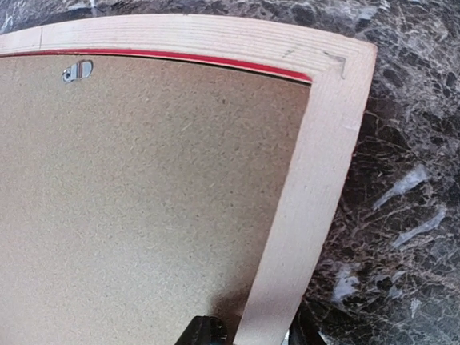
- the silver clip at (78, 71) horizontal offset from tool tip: left by 0.084 meters
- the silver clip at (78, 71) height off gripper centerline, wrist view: up by 0.092 meters
